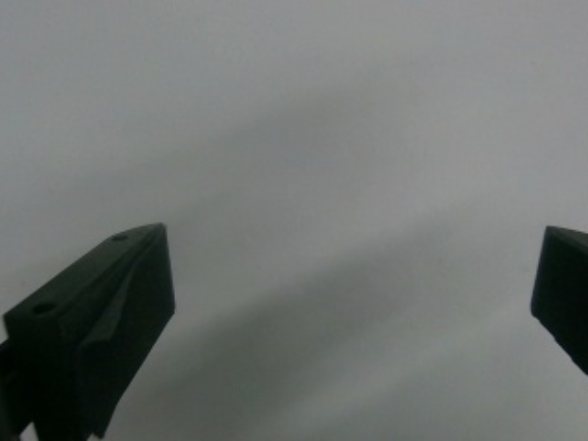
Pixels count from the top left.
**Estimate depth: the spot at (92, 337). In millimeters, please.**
The spot at (92, 337) sits about 65 millimeters away.

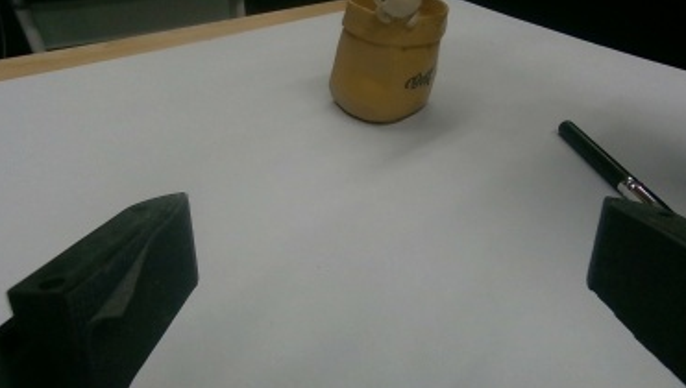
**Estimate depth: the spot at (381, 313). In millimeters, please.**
The spot at (381, 313) sits about 181 millimeters away.

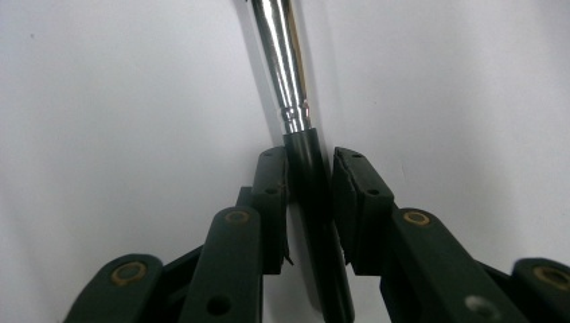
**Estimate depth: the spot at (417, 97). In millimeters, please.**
The spot at (417, 97) sits about 106 millimeters away.

